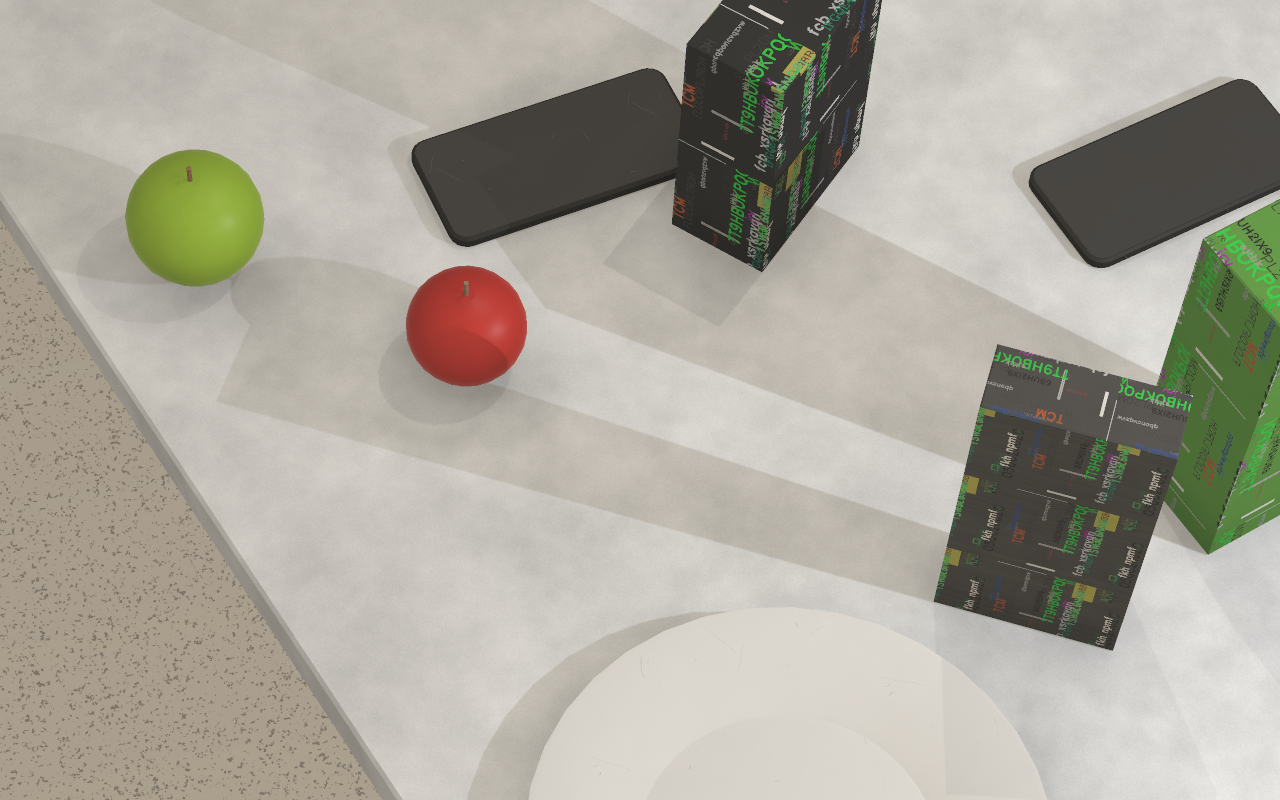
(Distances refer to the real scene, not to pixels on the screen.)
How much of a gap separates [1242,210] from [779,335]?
10.74 inches

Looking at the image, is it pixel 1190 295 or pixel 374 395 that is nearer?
pixel 1190 295

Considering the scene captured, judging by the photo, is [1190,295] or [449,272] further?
[449,272]

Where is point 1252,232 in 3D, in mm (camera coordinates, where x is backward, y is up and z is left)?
(-1518, 79, -288)

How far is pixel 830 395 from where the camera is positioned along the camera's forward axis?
1.698 m

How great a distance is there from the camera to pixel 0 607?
2344 mm

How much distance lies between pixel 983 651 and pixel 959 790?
0.276 ft

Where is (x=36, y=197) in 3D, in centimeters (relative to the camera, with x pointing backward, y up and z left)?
(-174.7, 11.0, 32.7)

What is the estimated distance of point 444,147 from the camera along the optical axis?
1767 mm

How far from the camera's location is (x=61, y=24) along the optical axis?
181.4 cm

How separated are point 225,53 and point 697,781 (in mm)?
518

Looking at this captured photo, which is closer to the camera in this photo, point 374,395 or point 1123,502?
point 1123,502

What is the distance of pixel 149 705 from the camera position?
2.306 m

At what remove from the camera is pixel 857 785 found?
157.0 cm

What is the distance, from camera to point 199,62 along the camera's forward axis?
1803mm

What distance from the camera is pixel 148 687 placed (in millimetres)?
2314

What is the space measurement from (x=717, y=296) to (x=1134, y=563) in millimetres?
298
